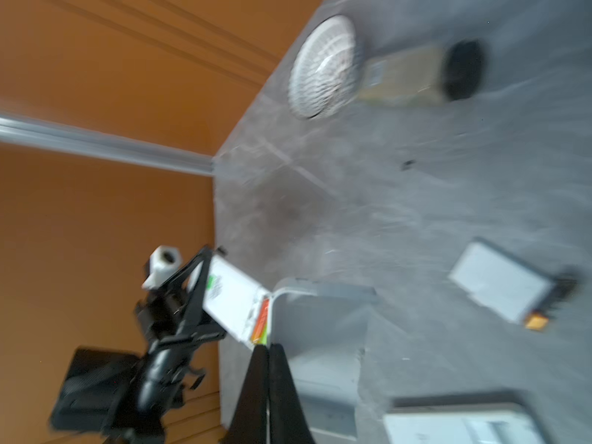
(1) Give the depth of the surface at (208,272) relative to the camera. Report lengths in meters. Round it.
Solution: About 0.27 m
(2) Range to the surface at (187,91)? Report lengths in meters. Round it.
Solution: About 0.54 m
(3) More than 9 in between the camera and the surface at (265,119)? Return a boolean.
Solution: True
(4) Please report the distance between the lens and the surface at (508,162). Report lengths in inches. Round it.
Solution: About 9 in
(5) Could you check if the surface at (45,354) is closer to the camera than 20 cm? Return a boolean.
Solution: False
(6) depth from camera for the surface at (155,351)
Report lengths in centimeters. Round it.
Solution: About 24 cm
